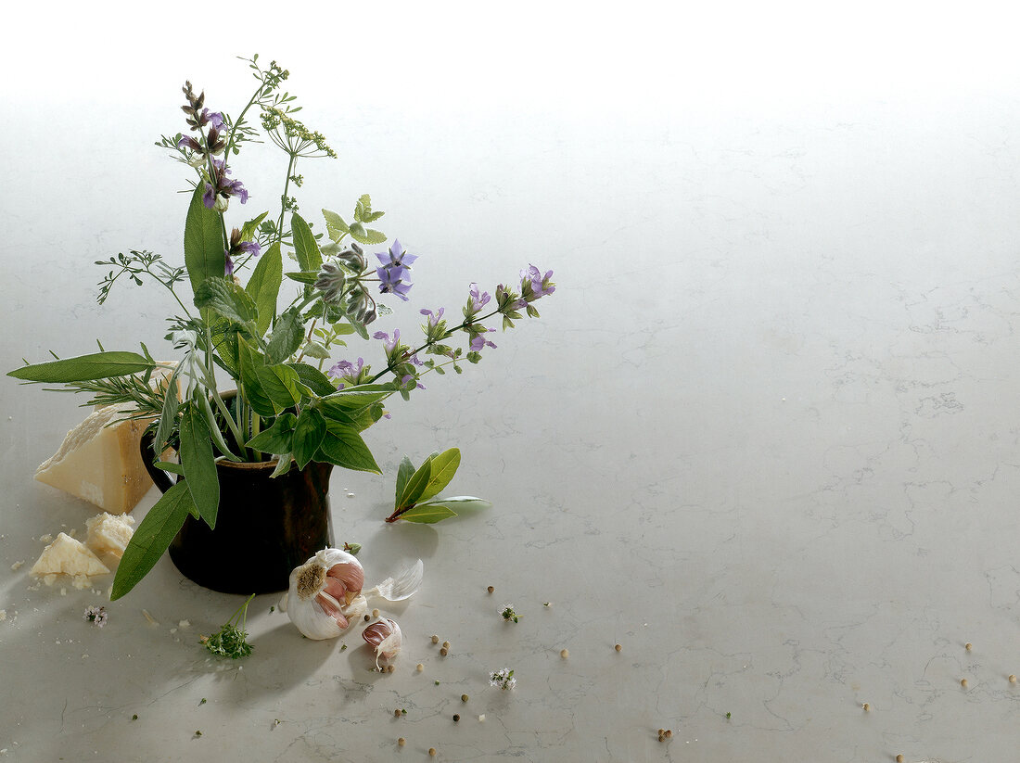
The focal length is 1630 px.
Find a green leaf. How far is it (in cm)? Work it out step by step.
Location: (84, 367)
Edge pixels: (7, 375), (154, 362)
Apparent size = sqrt((154 - 7)^2 + (375 - 362)^2) = 148 px
Real size: about 7.9 cm
Distance = focal length * real size / apparent size = 1630 * 7.9 / 148 = 87.0 cm
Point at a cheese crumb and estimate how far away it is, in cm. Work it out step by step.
Location: (68, 562)
Edge pixels: (38, 560), (108, 567)
Apparent size = sqrt((108 - 38)^2 + (567 - 560)^2) = 70 px
Real size: about 4.3 cm
Distance = focal length * real size / apparent size = 1630 * 4.3 / 70 = 100.1 cm
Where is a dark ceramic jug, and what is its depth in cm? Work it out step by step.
Location: (252, 526)
Edge pixels: (171, 543), (327, 509)
Apparent size = sqrt((327 - 171)^2 + (543 - 509)^2) = 160 px
Real size: about 9.6 cm
Distance = focal length * real size / apparent size = 1630 * 9.6 / 160 = 97.8 cm
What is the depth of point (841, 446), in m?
1.159
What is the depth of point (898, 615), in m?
1.016
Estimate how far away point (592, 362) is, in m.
1.245
